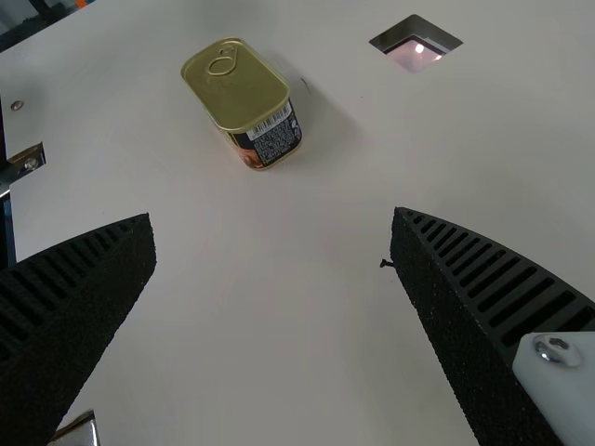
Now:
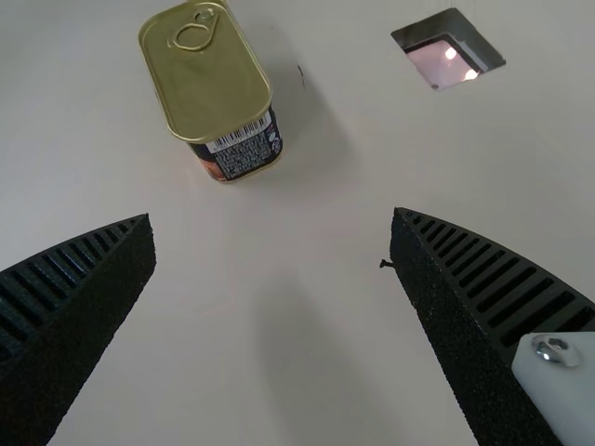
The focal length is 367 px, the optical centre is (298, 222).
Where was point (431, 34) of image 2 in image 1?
[402, 38]
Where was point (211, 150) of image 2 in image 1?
[250, 138]
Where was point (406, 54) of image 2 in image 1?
[386, 54]
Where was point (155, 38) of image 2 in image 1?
[194, 71]
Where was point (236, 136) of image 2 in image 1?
[268, 123]
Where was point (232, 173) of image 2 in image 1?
[267, 159]
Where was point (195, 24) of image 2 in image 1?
[221, 57]
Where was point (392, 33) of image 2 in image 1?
[370, 42]
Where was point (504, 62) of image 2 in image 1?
[461, 43]
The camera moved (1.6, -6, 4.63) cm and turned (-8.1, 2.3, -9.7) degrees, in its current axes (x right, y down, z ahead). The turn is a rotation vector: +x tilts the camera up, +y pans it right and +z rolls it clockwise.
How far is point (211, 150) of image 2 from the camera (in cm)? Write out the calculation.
Match in image 1: (250, 138)
Lens distortion: small
Corrected for the turn = (250, 138) rotated by (8.1, -2.3, 9.7) degrees = (253, 72)
Shift in y = 72 - 150 = -78 px
Pixels from centre = 72 - 222 = -150 px
Depth = (focal length · move down - pixels from centre · move ahead) / shift = (367 · (-6) - (-150) · 4.63) / (-78) = (-2202 - (-694.5)) / (-78) = -1507.5 / (-78) = 19.3 cm
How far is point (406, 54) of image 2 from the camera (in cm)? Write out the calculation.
Match in image 1: (386, 54)
Lens distortion: small
Corrected for the turn = (386, 54) rotated by (8.1, -2.3, 9.7) degrees = (410, 7)
Shift in y = 7 - 54 = -47 px
Pixels from centre = 7 - 222 = -215 px
Depth = (focal length · move down - pixels from centre · move ahead) / shift = (367 · (-6) - (-215) · 4.63) / (-47) = (-2202 - (-995.45)) / (-47) = -1206.55 / (-47) = 25.7 cm
